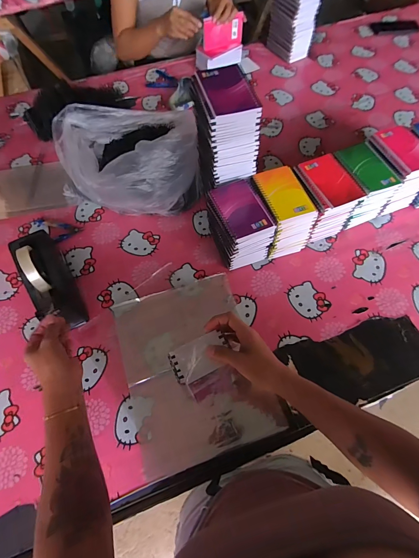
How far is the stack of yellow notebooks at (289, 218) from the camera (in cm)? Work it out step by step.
Edge pixels: (279, 167), (296, 253)
Real span: about 19.0 cm
Span in pixels = sqrt((296 - 279)^2 + (253 - 167)^2) = 88 px
Focal length: about 300 px
Depth = focal length * real span / span in pixels = 300 * 19.0 / 88 = 64.8 cm
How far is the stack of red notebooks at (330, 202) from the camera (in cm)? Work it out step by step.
Edge pixels: (324, 155), (338, 233)
Real span: about 17.7 cm
Span in pixels = sqrt((338 - 324)^2 + (233 - 155)^2) = 79 px
Depth = focal length * real span / span in pixels = 300 * 17.7 / 79 = 67.2 cm
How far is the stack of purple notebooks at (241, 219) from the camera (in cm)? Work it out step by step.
Edge pixels: (227, 183), (257, 263)
Real span: about 18.2 cm
Span in pixels = sqrt((257 - 227)^2 + (263 - 183)^2) = 85 px
Depth = focal length * real span / span in pixels = 300 * 18.2 / 85 = 64.2 cm
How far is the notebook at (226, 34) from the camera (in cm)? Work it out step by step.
Edge pixels: (211, 17), (211, 57)
Real span: about 12.7 cm
Span in pixels = 57 - 17 = 40 px
Depth = focal length * real span / span in pixels = 300 * 12.7 / 40 = 95.2 cm
